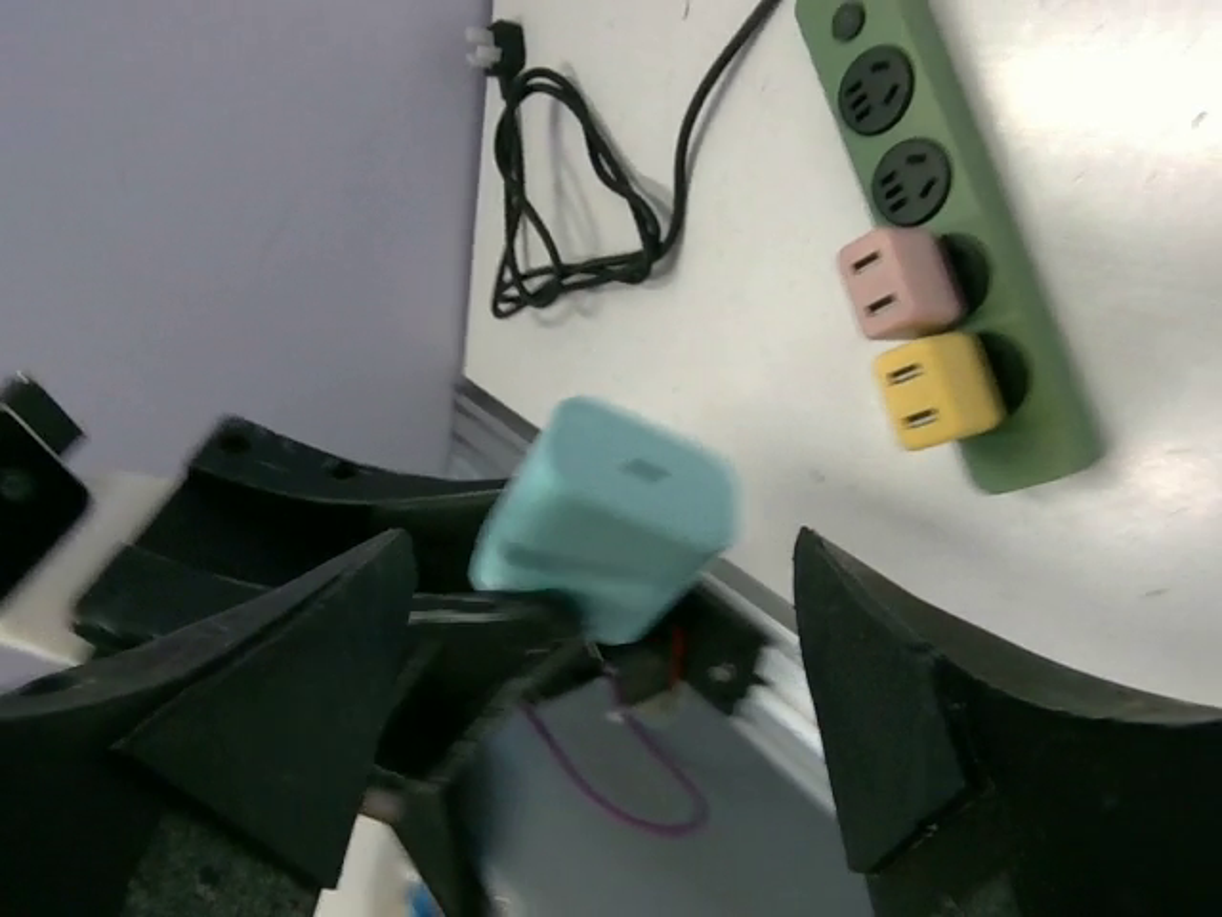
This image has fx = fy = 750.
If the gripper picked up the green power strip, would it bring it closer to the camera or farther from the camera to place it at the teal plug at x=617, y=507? closer
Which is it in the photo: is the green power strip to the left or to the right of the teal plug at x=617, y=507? right
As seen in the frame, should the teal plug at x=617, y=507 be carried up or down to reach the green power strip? up
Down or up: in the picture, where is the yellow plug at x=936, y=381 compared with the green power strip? down
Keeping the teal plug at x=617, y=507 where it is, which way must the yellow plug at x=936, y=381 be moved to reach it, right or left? left
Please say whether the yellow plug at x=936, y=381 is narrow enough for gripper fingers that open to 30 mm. nope
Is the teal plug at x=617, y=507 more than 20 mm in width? yep
